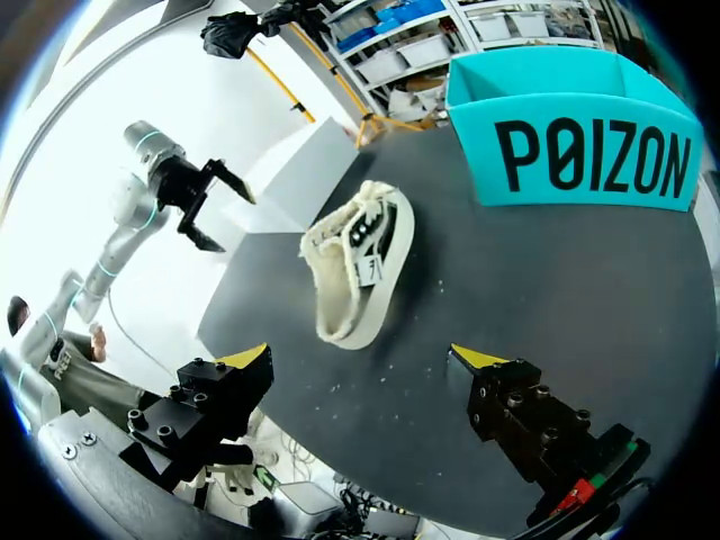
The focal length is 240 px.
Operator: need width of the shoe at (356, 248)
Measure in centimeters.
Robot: ~13.4 cm
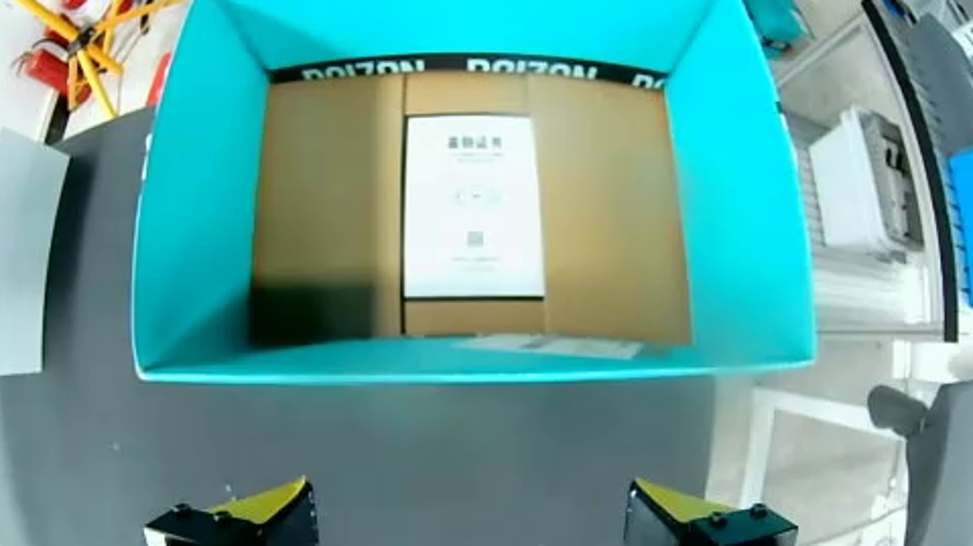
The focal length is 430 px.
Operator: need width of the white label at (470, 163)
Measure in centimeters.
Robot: ~11.3 cm
